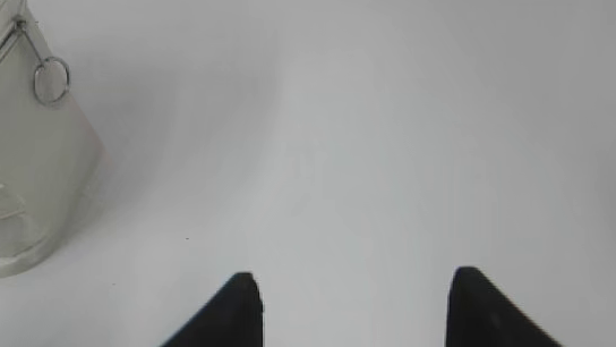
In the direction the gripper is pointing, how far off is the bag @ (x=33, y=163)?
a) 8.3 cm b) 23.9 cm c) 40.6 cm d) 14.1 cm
b) 23.9 cm
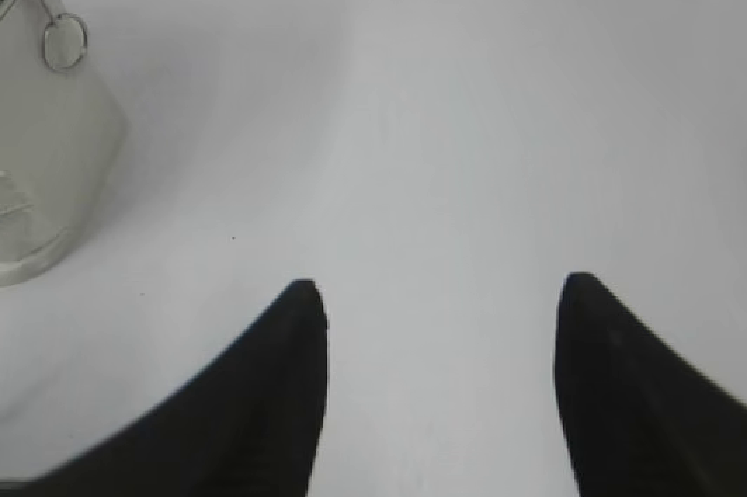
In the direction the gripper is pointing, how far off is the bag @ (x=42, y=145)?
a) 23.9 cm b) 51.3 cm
a) 23.9 cm
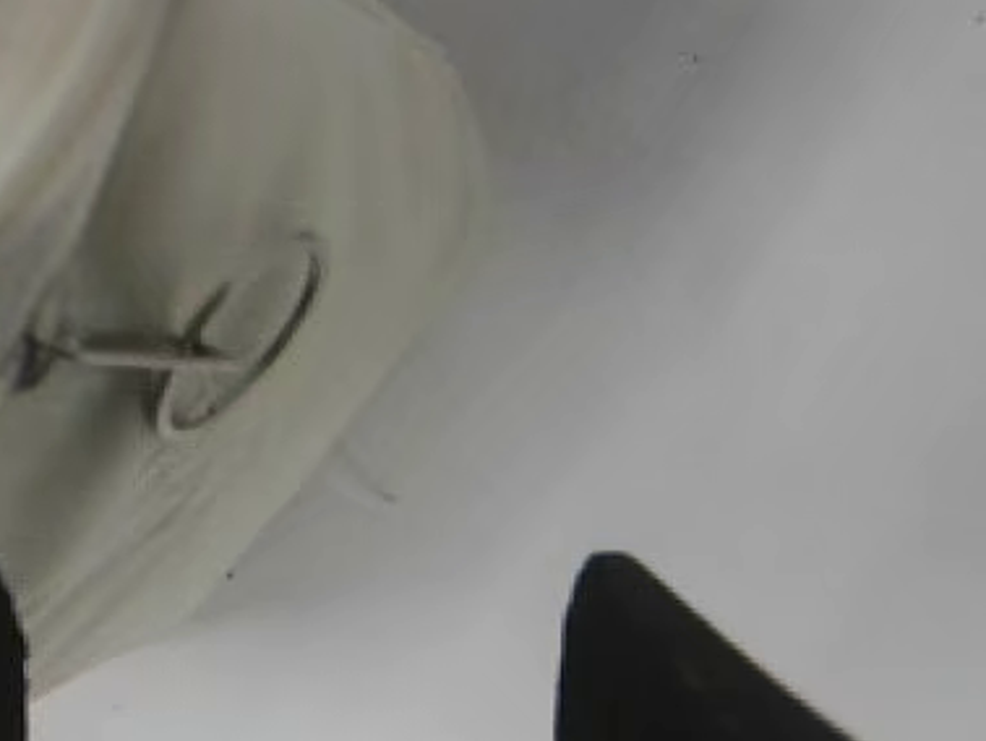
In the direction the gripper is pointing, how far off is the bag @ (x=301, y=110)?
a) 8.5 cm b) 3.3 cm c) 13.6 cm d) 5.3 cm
d) 5.3 cm
